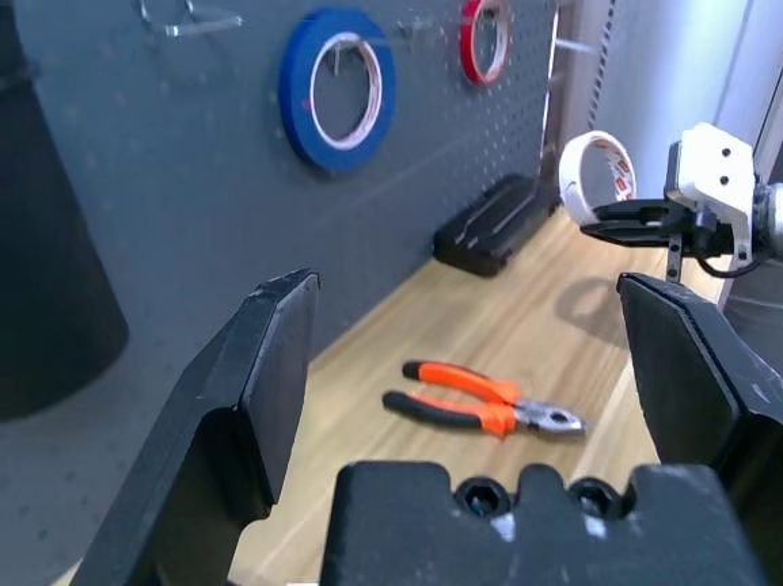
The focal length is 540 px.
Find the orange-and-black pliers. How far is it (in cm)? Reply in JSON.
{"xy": [505, 408], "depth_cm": 41.2}
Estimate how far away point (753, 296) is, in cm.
156.9
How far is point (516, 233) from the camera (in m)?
0.60
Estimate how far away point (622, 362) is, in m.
0.48
